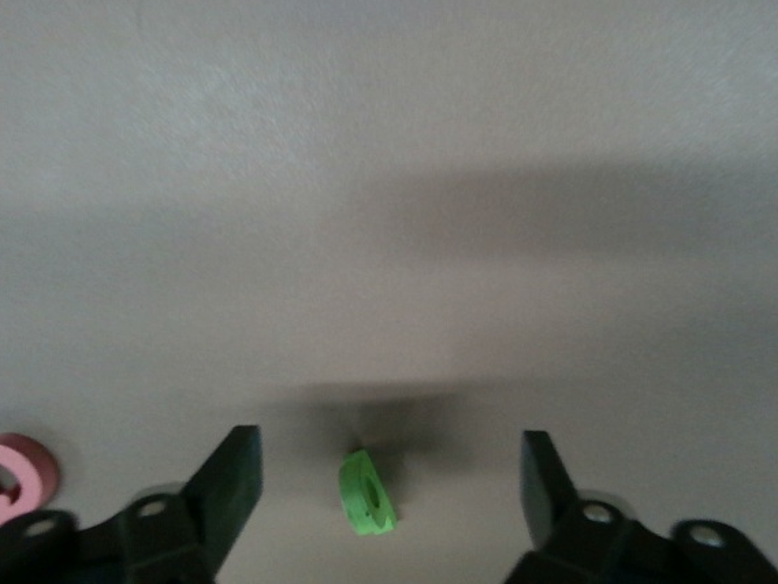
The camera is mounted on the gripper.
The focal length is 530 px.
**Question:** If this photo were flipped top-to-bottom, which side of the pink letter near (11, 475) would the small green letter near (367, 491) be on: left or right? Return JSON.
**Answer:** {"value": "right"}

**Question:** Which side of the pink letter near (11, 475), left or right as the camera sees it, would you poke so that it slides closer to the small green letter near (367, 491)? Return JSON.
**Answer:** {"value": "left"}

